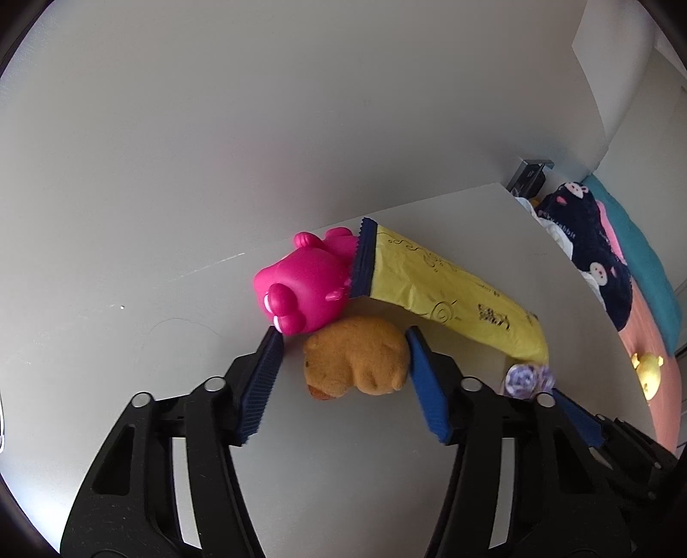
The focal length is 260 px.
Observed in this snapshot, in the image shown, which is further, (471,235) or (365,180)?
(471,235)

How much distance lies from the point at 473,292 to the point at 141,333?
0.176 m

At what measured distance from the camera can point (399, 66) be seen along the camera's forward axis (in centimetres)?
10.0

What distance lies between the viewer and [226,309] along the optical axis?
0.420 ft

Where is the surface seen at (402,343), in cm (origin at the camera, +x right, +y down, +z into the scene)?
(2.3, 2.8, 10.4)

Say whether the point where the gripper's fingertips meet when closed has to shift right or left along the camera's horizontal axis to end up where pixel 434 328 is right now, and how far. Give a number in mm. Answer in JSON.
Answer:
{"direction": "right", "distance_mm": 52}

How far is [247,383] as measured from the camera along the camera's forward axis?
7.6 cm

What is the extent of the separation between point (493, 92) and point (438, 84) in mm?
69

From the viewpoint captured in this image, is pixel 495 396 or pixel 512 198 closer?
pixel 495 396

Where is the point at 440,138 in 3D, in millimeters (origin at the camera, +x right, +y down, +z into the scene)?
(68, -97, 164)

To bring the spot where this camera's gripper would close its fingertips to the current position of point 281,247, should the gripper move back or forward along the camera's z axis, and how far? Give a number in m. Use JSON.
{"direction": "forward", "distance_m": 0.028}

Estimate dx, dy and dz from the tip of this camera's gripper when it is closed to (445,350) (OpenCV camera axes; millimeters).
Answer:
(57, 8, 9)

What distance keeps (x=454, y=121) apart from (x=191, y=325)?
0.690ft

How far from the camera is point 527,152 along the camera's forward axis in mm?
264

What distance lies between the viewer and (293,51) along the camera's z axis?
7.3 cm

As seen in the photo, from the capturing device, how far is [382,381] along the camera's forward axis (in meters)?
0.096

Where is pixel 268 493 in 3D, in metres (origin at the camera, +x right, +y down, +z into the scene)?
(-0.034, 0.095, 0.082)

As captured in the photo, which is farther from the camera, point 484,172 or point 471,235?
point 484,172

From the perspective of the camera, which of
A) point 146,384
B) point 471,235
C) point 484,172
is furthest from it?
point 484,172

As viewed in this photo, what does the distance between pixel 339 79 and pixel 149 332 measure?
0.155 m

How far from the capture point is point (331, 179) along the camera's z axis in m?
0.145

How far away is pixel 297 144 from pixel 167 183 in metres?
0.063

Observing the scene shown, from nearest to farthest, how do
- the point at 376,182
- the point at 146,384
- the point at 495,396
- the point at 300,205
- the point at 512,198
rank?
the point at 495,396
the point at 146,384
the point at 300,205
the point at 376,182
the point at 512,198

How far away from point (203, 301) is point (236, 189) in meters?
0.062

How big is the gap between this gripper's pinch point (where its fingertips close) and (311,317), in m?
0.032

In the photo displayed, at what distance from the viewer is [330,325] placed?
111mm

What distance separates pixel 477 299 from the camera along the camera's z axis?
0.123m
